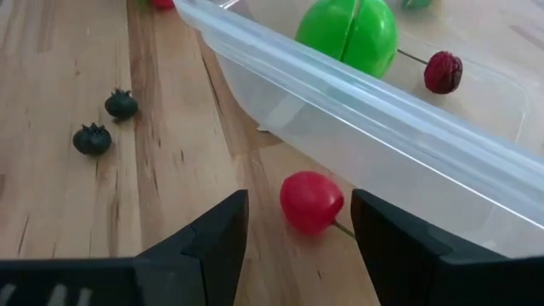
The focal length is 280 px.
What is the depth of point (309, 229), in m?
0.11
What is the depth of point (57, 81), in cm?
16.7
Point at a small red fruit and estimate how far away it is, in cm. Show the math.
Pixel: (443, 73)
Endpoints: (443, 51), (443, 93)
Span in the image = 93 - 51 = 42 px
True span: about 2.3 cm
Distance = focal length * true span / span in the image = 280 * 2.3 / 42 = 15.3 cm
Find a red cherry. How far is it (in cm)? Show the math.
Pixel: (310, 194)
Endpoints: (284, 181), (333, 220)
Span in the image = sqrt((333 - 284)^2 + (220 - 181)^2) = 63 px
True span: about 2.5 cm
Distance = focal length * true span / span in the image = 280 * 2.5 / 63 = 11.1 cm
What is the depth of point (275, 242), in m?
0.12
